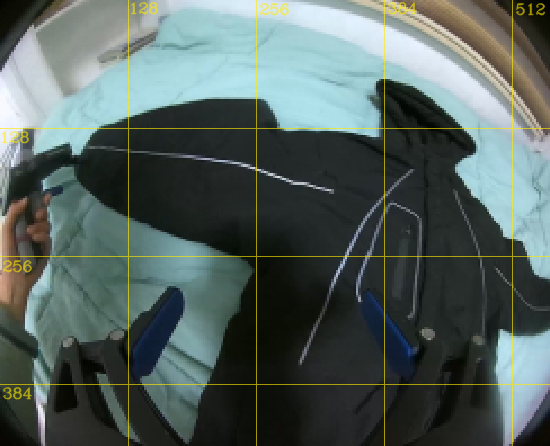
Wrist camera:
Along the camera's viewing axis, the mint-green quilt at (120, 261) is 25.3 cm out.
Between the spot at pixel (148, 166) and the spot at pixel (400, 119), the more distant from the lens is the spot at pixel (400, 119).
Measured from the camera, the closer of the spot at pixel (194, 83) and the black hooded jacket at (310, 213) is the black hooded jacket at (310, 213).
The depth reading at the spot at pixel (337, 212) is 27.5 cm.
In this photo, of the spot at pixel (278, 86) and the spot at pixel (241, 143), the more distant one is the spot at pixel (278, 86).
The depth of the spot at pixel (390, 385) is 20.0 cm.
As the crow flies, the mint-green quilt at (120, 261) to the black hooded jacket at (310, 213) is 28.1 cm.
